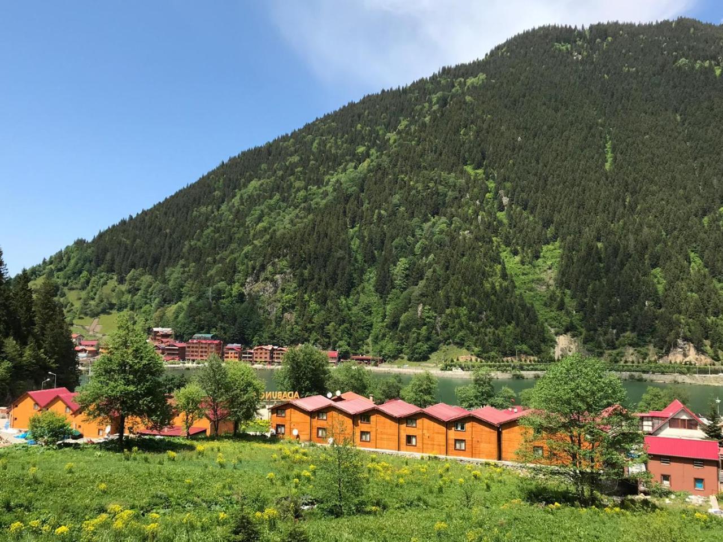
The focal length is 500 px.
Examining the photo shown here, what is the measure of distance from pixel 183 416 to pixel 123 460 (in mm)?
23071

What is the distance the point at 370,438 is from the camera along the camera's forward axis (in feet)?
164

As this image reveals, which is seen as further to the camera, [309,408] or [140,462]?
[309,408]

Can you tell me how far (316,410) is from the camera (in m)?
52.1

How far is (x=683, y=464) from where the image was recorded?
4012cm

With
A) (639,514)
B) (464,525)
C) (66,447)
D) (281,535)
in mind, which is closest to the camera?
(281,535)

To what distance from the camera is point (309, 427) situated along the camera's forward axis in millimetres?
52250

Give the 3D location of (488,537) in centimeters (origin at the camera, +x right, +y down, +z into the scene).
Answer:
(487, 1024, 1914)

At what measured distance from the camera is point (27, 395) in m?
53.0

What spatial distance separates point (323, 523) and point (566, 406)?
17612 millimetres

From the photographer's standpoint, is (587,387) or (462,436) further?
(462,436)

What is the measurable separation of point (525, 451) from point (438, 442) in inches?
609

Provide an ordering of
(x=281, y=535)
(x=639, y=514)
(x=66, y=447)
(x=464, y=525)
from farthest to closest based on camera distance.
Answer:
(x=66, y=447) → (x=639, y=514) → (x=464, y=525) → (x=281, y=535)

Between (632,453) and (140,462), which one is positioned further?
(632,453)

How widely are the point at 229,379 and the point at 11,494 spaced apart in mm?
30659

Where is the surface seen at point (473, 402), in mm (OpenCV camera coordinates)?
(17543, 20741, 78438)

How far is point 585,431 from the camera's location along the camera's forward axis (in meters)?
30.5

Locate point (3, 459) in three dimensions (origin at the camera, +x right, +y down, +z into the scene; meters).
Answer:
(-18.87, 9.93, 26.30)

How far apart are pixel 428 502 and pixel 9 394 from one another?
62.2 meters

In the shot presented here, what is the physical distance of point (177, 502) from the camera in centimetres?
2245

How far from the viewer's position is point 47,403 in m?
52.2

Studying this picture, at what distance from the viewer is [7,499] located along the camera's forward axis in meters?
18.8

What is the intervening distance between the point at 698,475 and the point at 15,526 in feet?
149
